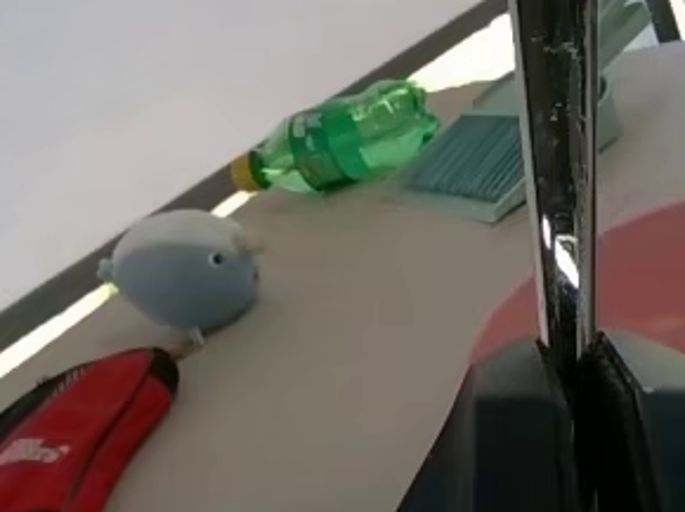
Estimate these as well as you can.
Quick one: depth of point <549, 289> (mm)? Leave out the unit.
93
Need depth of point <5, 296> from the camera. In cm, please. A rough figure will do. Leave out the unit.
81
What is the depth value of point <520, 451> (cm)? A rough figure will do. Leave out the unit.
7
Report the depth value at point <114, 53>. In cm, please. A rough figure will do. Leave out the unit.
88
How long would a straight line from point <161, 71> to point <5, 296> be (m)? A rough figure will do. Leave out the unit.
0.25
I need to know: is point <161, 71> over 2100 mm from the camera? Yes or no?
No.
